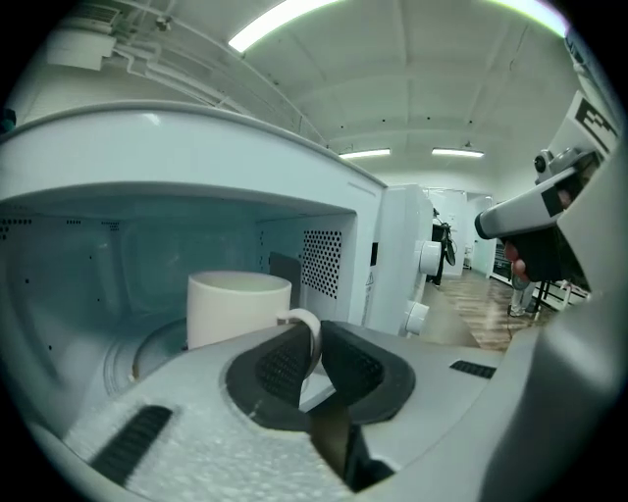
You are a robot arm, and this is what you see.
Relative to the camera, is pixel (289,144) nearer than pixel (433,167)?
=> Yes
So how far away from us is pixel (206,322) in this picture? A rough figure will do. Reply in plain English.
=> Roughly 81 millimetres.
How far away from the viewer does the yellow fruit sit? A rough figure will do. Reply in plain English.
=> I can't spot any yellow fruit.
